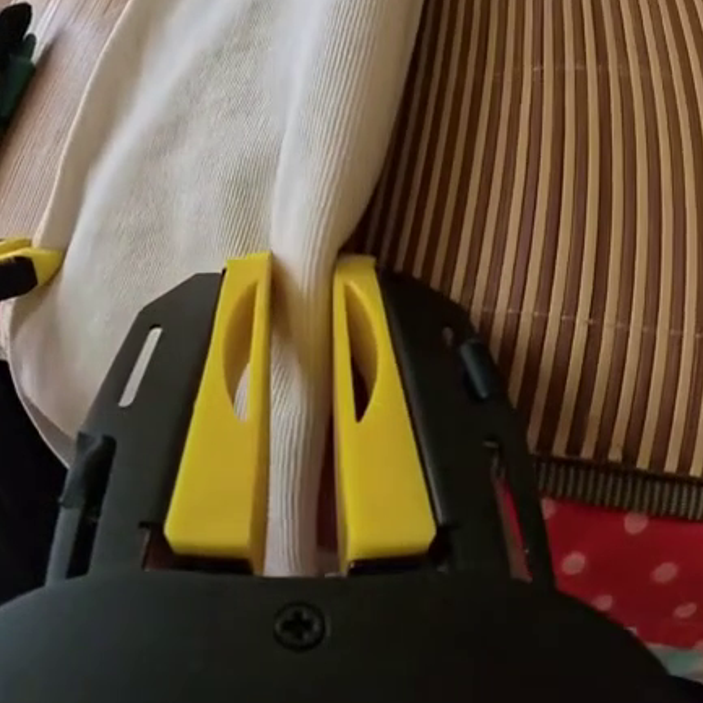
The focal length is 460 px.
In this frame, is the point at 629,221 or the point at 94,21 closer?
the point at 629,221

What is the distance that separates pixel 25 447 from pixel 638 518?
0.456 m

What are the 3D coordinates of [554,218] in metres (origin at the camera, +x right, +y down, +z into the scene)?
(0.066, -0.040, 0.136)

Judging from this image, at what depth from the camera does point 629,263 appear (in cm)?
12.5

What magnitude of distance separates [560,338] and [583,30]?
0.121m

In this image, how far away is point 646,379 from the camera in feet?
0.388

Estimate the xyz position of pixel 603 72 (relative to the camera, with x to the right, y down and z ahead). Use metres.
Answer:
(0.096, -0.097, 0.134)

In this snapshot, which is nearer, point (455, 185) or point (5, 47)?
point (455, 185)

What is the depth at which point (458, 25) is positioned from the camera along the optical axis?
6.25 inches

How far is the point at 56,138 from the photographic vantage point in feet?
1.107

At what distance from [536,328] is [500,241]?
1.23 inches

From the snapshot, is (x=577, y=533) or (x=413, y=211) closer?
(x=577, y=533)

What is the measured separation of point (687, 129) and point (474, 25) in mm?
95

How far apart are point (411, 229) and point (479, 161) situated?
3.5cm

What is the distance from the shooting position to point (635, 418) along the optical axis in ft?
0.387

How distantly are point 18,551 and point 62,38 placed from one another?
605mm

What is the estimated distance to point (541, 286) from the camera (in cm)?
13.5

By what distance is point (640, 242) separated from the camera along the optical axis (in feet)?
0.406

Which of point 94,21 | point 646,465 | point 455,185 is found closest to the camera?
point 646,465

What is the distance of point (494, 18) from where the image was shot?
0.153 metres

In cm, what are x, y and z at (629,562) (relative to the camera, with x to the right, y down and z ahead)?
(8.1, 6.3, 11.5)

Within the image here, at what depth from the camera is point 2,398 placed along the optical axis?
369 millimetres

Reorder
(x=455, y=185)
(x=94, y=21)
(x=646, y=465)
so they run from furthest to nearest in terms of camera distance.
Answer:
(x=94, y=21) > (x=455, y=185) > (x=646, y=465)
